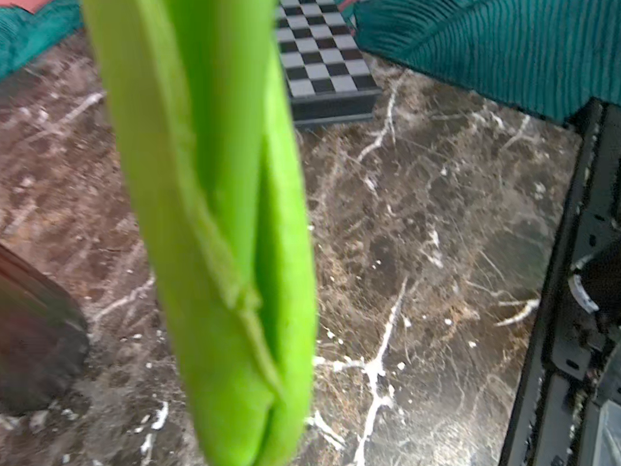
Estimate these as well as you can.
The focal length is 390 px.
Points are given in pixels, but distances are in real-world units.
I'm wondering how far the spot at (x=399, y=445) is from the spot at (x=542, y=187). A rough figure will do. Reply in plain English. I'd say 346 mm.
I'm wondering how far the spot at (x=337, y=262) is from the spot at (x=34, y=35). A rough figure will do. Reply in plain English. I'd say 567 mm.
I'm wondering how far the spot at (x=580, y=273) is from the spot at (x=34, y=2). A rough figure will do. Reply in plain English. I'd say 768 mm.
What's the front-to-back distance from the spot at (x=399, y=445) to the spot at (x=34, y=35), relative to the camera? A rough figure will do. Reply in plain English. About 213 mm further away.
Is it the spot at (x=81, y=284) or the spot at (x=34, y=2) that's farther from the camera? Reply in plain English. The spot at (x=34, y=2) lies farther out.
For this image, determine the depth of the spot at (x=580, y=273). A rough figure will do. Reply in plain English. The camera is 430 mm from the spot at (x=580, y=273).
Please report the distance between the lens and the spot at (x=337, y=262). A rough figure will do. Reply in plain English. Approximately 418 mm.
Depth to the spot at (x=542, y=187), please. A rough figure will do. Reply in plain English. Close to 520 mm.
